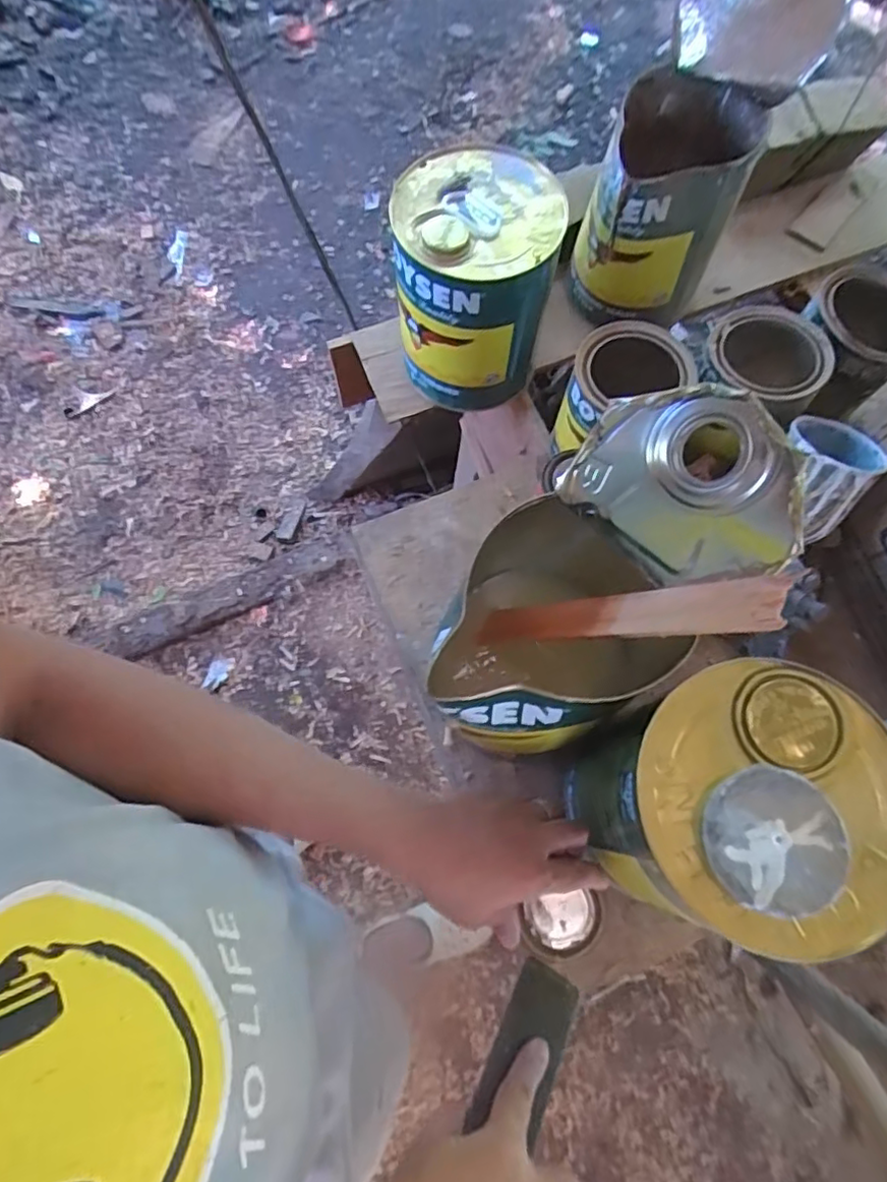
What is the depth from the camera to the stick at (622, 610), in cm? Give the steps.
Edge pixels: (480, 635), (785, 600)
True size across the line of sight ≈ 21.4 cm
Size in pixels = √((785 − 480)² + (635 − 600)²) = 307 px
Focal length ≈ 620 px
Distance from the camera = focal length × true size ÷ size in pixels = 620 × 21.4 ÷ 307 = 43.2 cm
